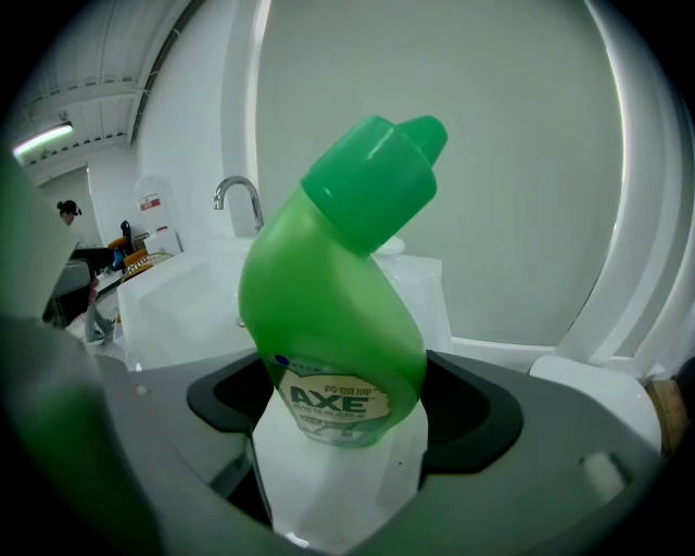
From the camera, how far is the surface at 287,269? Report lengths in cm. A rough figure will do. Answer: 6 cm
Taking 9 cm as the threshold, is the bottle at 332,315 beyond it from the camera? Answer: no
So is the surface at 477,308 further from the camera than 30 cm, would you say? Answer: yes
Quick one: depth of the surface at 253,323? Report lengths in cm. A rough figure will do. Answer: 7 cm
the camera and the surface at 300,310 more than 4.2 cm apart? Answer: yes
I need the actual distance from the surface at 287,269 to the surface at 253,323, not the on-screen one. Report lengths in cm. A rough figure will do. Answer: 3 cm
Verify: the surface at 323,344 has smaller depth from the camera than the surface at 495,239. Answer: yes
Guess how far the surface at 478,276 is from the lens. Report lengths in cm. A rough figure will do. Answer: 47 cm
